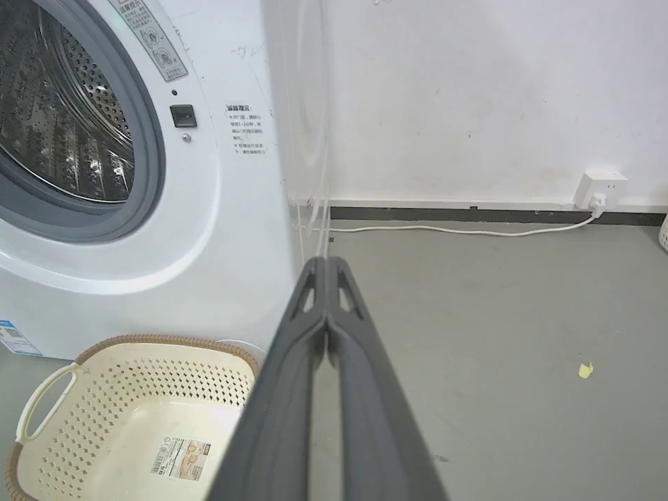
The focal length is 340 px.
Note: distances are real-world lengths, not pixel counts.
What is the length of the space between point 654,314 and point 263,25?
0.917m

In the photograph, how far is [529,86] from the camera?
75.2 centimetres

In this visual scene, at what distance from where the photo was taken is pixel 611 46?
2.284 ft

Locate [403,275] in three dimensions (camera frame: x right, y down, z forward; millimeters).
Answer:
(165, 59, 826)

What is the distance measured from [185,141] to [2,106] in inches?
15.96

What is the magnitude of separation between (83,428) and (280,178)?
19.44 inches

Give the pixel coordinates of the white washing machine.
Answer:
(209, 229)

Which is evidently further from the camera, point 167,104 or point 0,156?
point 0,156

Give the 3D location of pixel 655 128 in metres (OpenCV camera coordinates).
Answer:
(0.746, -0.283, 0.792)

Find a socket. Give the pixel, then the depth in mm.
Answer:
(600, 188), 859 mm

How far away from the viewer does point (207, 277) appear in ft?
1.423

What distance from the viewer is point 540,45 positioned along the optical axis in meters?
0.702

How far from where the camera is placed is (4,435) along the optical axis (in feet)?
1.756

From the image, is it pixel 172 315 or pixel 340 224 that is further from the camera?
pixel 340 224

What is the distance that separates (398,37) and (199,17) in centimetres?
57.4

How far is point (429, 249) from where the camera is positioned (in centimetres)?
89.5

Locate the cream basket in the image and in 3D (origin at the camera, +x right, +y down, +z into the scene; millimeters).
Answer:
(138, 390), at (-336, 239, 564)

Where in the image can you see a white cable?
[465,231]

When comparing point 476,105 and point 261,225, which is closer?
point 261,225

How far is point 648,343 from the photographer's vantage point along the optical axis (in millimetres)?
669

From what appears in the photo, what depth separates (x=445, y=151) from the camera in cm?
84.8
